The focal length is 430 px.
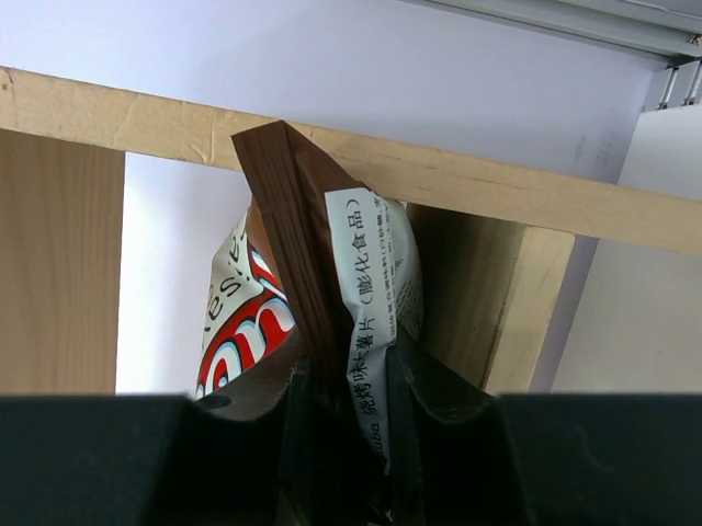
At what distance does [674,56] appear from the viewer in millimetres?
384

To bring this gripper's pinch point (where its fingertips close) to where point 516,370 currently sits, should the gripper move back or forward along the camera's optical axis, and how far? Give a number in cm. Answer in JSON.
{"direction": "back", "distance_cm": 2.3}

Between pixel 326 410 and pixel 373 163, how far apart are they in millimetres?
64

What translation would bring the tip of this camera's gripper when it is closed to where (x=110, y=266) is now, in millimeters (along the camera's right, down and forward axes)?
(-172, -20, 153)

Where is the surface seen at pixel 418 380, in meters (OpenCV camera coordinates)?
(0.013, 0.023, 0.088)

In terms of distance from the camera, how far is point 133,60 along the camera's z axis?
15.16 inches

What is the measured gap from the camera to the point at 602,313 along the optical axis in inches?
15.74

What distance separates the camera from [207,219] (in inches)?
16.41

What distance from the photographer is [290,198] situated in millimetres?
98

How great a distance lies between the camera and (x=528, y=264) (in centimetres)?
12.0

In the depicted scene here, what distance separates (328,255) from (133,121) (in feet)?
0.195

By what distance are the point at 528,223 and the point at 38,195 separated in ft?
0.885

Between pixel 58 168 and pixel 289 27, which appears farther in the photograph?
pixel 289 27

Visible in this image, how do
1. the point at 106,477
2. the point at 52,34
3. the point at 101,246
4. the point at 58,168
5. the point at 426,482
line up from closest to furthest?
1. the point at 106,477
2. the point at 426,482
3. the point at 58,168
4. the point at 101,246
5. the point at 52,34

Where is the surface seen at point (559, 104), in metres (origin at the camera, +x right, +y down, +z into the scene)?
(0.192, -0.153, 0.399)

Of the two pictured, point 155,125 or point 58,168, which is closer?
point 155,125

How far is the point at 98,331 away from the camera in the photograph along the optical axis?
0.302 m

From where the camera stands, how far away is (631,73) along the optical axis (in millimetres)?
394

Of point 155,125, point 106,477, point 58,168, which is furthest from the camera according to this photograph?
point 58,168

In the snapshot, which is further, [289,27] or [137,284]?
[137,284]

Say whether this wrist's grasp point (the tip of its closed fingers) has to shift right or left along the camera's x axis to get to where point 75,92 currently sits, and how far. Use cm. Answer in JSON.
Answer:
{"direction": "left", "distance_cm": 6.7}

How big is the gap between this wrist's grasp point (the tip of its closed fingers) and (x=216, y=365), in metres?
0.054

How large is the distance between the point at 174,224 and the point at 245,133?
0.356m

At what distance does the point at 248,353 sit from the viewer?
149 millimetres

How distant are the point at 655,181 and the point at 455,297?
0.309m

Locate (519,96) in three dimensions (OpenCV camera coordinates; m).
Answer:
(0.153, -0.159, 0.397)

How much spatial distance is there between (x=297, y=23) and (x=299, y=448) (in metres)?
0.390
